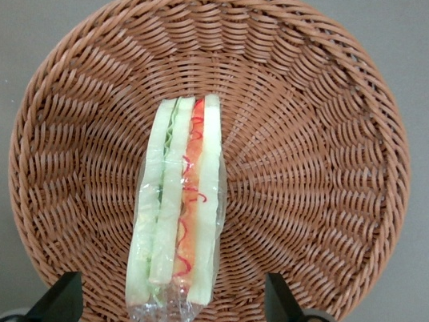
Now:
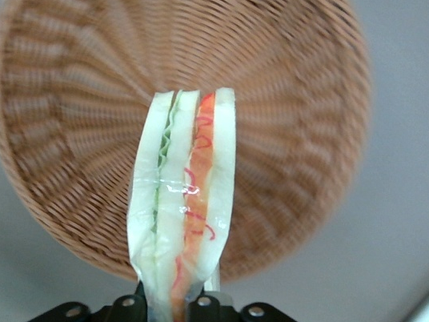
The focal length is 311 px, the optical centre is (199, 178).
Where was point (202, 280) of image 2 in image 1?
moved
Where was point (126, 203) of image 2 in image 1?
hidden
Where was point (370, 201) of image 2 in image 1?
[383, 284]
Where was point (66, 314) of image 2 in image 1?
on the gripper
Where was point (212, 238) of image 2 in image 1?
moved
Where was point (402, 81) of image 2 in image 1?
[426, 175]
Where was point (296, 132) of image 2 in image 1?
[322, 215]
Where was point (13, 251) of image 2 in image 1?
[4, 299]
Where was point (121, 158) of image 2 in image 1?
hidden
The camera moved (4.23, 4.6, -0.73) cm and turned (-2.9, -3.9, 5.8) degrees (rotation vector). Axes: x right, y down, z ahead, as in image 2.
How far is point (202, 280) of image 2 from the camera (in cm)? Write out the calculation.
In image 1: it moved, so can't triangulate
Depth ≈ 12.7 cm
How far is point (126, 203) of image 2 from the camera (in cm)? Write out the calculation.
In image 1: hidden, so can't triangulate
Depth ≈ 30.0 cm
